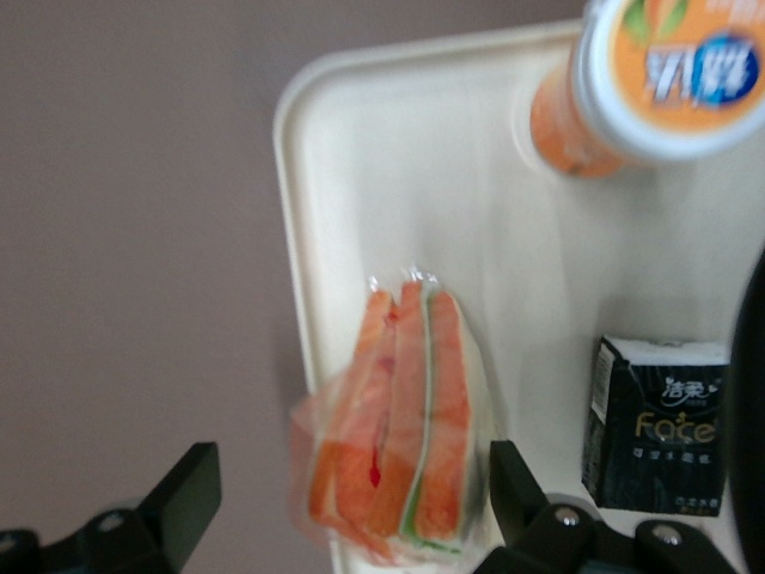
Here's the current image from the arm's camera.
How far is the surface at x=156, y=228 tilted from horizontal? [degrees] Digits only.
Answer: 0
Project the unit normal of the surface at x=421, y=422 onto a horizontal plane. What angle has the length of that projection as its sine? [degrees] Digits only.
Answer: 58
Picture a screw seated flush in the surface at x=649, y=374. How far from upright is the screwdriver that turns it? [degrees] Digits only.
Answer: 8
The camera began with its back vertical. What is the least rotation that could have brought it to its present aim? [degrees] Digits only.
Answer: 80
